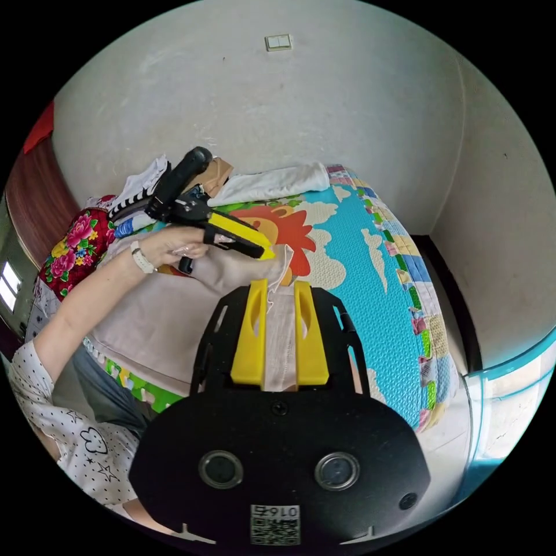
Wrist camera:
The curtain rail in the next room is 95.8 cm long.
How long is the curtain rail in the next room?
95.8 cm
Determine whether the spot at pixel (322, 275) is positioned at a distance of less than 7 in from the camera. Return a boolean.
False
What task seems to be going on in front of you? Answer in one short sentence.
A piece of clothing seems to be being folded or arranged on a bed using two grippers.
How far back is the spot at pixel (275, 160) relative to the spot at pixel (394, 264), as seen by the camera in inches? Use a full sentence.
The camera's distance to the spot at pixel (275, 160) is greater than its distance to the spot at pixel (394, 264) by 24.0 in.
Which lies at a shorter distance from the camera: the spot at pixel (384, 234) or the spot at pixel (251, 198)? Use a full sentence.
In the comparison between the spot at pixel (384, 234) and the spot at pixel (251, 198), the closer to the camera is the spot at pixel (384, 234).
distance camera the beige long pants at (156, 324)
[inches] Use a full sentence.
From the viewpoint of this photo, the beige long pants at (156, 324) is 15.3 in away.
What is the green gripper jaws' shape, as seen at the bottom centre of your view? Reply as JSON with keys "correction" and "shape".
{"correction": "The gripper jaws are yellow, not green.", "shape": "two upright, roughly parallel fingers"}
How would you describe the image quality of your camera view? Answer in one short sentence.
It is a fairly clear, well-lit fisheye view with a black border around the circular image.
